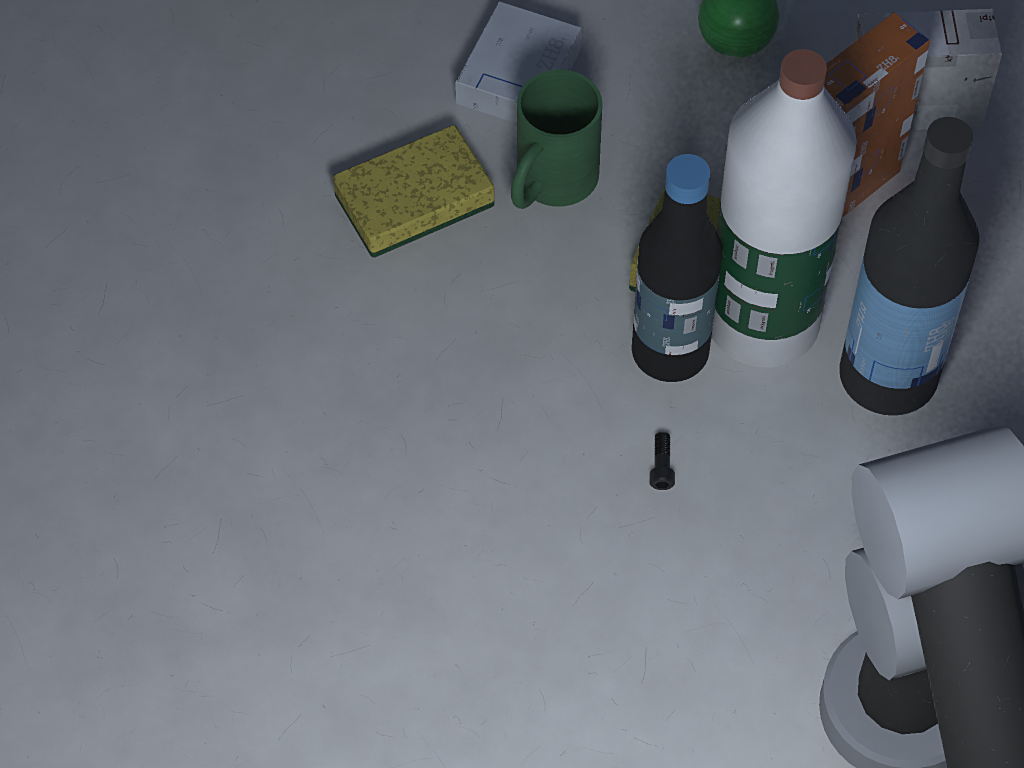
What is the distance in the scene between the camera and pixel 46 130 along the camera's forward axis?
191.2cm

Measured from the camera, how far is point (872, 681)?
1.570 metres

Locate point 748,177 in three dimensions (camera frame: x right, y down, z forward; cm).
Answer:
(16.2, -14.1, 160.2)

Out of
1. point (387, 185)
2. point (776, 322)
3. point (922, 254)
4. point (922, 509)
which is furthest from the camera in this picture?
point (387, 185)

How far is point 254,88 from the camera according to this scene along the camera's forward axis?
193.3 cm

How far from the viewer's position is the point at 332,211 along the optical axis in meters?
1.869

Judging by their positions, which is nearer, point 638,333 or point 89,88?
point 638,333

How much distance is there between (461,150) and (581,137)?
115 mm

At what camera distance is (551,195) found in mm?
1858

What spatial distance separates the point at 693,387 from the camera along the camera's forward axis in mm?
1783

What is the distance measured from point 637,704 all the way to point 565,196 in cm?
43.1

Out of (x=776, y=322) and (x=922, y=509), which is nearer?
(x=922, y=509)

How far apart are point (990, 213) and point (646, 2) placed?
1.132 feet

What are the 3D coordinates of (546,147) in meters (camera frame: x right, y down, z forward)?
(0.027, -0.182, 1.805)

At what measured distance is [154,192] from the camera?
1.879 meters

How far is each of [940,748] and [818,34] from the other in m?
0.652

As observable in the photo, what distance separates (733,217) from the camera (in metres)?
1.656
